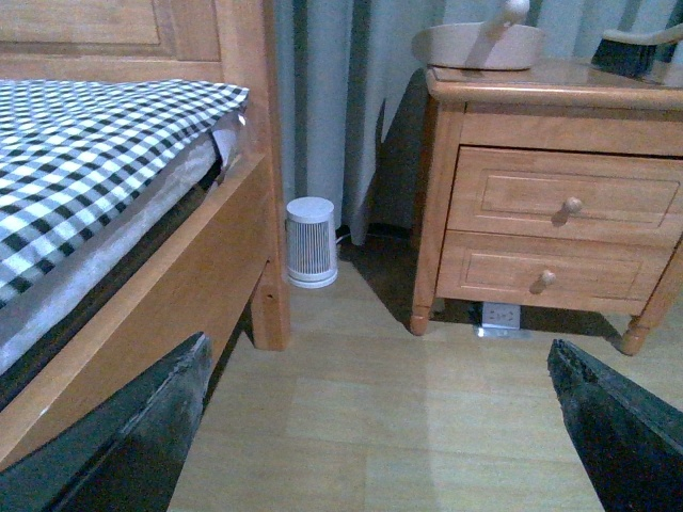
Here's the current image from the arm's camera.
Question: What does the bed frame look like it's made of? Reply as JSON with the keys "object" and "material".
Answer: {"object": "bed frame", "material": "wood"}

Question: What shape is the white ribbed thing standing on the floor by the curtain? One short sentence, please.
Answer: It is an upright cylinder.

Question: How distant is the point near 501,316 from the checked sheet near 97,140? No need to be exact.
Answer: 32 inches.

Question: which is deeper the checked sheet near 97,140 or pixel 200,99
Answer: Pixel 200,99.

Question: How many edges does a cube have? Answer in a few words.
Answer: Twelve edges

Question: Compare the depth of pixel 144,83 and the point near 501,316. Which is farther?
Answer: The point near 501,316.

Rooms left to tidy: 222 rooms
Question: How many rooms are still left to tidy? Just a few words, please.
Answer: 222 rooms

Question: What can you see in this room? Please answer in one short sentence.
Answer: I can see a bed with a checked cover, a chest of drawers, a curtain and a white ribbed object on the floor.

